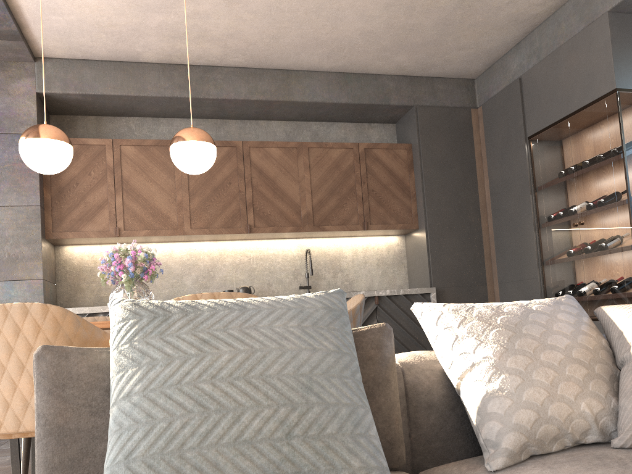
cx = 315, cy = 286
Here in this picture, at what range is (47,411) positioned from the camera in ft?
3.52

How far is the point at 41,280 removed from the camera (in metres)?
4.39

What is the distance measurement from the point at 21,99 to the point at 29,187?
2.43 feet

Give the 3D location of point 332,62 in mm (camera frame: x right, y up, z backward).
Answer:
(149, 2049, -4980)

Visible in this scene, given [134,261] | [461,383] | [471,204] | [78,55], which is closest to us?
[461,383]

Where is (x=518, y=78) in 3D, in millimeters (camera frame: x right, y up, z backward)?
(1800, 1849, -4839)

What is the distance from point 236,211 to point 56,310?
3.24m

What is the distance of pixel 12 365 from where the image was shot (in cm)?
181

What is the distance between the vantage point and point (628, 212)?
149 inches

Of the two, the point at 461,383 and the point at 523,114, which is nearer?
the point at 461,383

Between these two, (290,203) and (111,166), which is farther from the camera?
(290,203)

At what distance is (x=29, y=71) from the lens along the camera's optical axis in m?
4.49

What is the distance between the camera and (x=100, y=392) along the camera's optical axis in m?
1.09

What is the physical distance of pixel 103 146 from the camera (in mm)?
4724

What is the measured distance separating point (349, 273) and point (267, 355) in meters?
4.54

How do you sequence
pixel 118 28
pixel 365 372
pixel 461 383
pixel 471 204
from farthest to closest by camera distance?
pixel 471 204
pixel 118 28
pixel 461 383
pixel 365 372

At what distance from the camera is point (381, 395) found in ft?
4.04

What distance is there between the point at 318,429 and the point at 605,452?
652 mm

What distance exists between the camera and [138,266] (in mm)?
2608

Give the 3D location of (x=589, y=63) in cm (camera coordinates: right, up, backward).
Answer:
(204, 166, -406)

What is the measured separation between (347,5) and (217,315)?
372 cm

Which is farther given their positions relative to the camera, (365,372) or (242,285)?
(242,285)

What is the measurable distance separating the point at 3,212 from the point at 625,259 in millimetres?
4728
